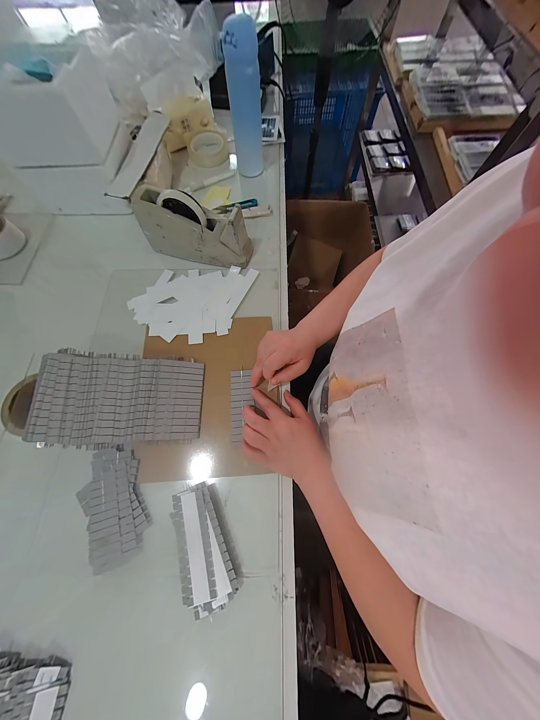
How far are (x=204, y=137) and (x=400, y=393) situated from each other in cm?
79.0

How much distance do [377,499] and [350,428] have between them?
73 mm

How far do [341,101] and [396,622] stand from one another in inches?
74.84

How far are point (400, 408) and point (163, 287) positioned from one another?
462 millimetres

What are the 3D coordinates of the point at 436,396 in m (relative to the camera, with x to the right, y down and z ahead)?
(0.145, 0.032, 0.198)

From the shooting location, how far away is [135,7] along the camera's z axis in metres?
0.78

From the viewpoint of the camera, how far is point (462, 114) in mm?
752

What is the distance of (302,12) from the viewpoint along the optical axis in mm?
1133

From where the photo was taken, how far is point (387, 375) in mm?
244

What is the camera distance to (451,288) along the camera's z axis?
20.8 cm

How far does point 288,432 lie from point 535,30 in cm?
83.8

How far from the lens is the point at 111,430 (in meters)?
0.33

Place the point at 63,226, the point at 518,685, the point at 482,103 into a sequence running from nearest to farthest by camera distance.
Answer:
the point at 518,685 < the point at 63,226 < the point at 482,103

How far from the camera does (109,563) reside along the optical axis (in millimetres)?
310

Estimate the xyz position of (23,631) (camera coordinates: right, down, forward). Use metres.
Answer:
(-0.319, 0.351, 0.295)

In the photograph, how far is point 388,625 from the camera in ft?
0.77

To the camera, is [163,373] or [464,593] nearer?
[464,593]

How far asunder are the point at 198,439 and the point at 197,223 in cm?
39.1

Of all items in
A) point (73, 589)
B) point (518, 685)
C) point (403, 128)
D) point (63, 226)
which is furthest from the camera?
point (403, 128)

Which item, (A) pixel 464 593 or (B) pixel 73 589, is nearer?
(A) pixel 464 593

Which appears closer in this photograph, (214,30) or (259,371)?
(259,371)

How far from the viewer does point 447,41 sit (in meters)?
0.88

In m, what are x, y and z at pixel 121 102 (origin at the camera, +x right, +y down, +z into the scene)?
(-0.412, -0.713, 0.630)
